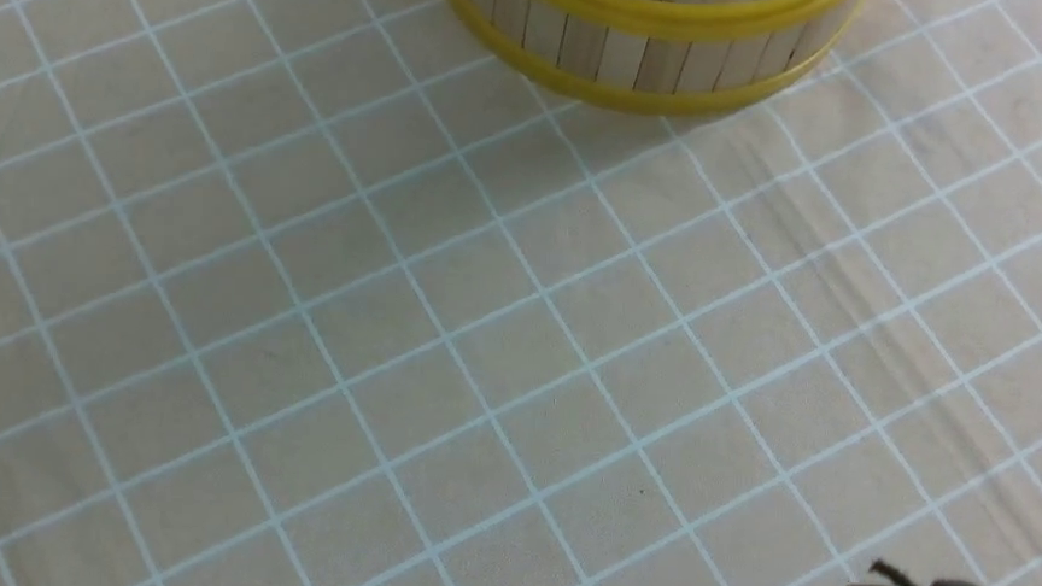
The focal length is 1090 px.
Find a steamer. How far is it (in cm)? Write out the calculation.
Pixel: (675, 56)
Opposite edges: (472, 30), (842, 30)
Size in pixels = 842 - 472 = 370 px
Physical size ≈ 17.4 cm
Depth = focal length · physical size / size in pixels = 1090 · 17.4 / 370 = 51.3 cm
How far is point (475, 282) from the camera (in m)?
0.475
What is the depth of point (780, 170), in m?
0.517
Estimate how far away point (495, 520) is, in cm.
43.7
